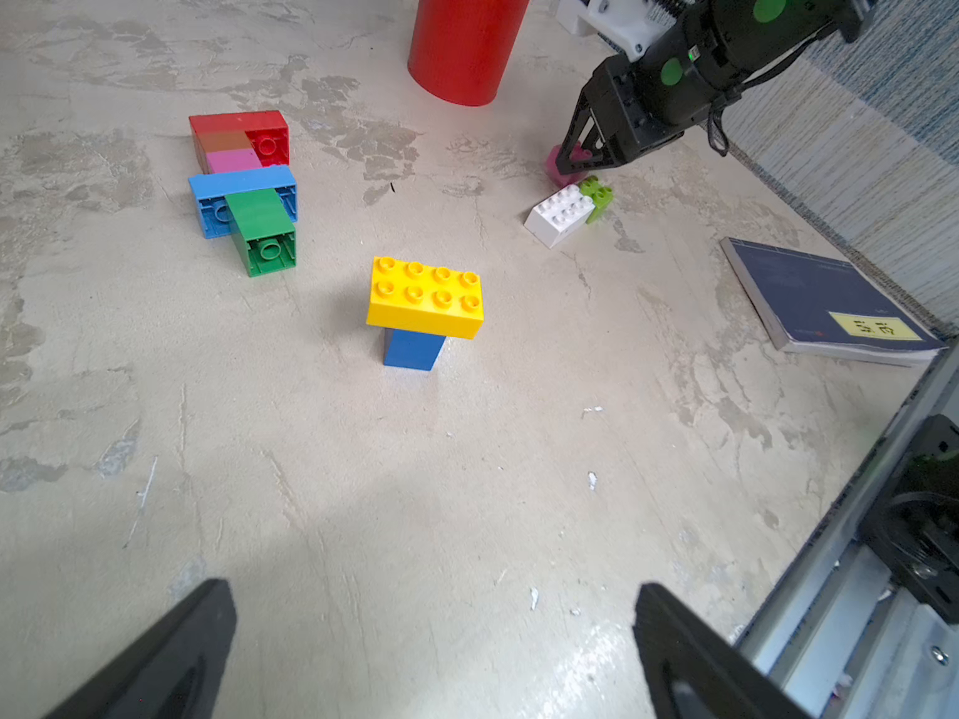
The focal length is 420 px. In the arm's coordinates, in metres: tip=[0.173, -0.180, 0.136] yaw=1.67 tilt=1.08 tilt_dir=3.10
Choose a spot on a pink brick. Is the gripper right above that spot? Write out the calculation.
Pink brick: pixel (238, 160)
Where the gripper would land: (373, 635)
Error right in the image ≈ -0.116 m
Error up in the image ≈ 0.250 m
Image right, in the arm's axes = (cos(yaw), sin(yaw)) = (cos(1.67), sin(1.67)) = (-0.099, 0.995)
Image up, in the arm's axes = (-sin(yaw), cos(yaw)) = (-0.995, -0.099)
Move = error right * image right + error up * image up = -0.116 * (-0.099, 0.995) + 0.250 * (-0.995, -0.099) = (-0.237, -0.140) m
Target = tip + move = (0.173, -0.180) + (-0.237, -0.140) = (-0.064, -0.320) m
Distance to move = sqrt((-0.237)^2 + (-0.140)^2) = 0.275 m
Lined up (within 0.02 m)? 0.275 >= 0.02, so no
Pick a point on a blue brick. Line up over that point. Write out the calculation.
Blue brick: pixel (414, 348)
Where the gripper would land: (373, 635)
Error right in the image ≈ 0.008 m
Error up in the image ≈ 0.136 m
Image right, in the arm's axes = (cos(yaw), sin(yaw)) = (cos(1.67), sin(1.67)) = (-0.099, 0.995)
Image up, in the arm's axes = (-sin(yaw), cos(yaw)) = (-0.995, -0.099)
Move = error right * image right + error up * image up = 0.008 * (-0.099, 0.995) + 0.136 * (-0.995, -0.099) = (-0.136, -0.006) m
Target = tip + move = (0.173, -0.180) + (-0.136, -0.006) = (0.037, -0.186) m
Distance to move = sqrt((-0.136)^2 + (-0.006)^2) = 0.136 m
Lined up before moving (within 0.02 m)? 0.136 >= 0.02, so no
